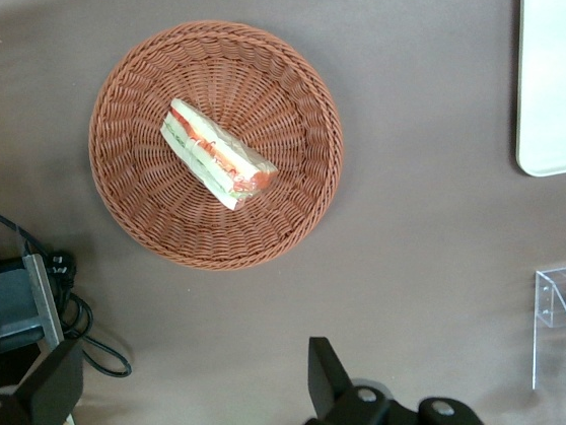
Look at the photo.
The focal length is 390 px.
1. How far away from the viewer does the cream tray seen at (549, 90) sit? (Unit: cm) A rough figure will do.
48 cm
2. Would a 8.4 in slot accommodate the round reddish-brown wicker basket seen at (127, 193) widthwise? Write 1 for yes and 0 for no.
0
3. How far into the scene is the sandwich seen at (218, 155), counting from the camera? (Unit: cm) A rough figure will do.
41 cm
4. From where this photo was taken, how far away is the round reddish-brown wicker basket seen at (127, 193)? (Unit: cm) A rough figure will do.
49 cm
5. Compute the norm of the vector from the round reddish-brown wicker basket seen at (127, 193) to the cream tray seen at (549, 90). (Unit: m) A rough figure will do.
0.54 m
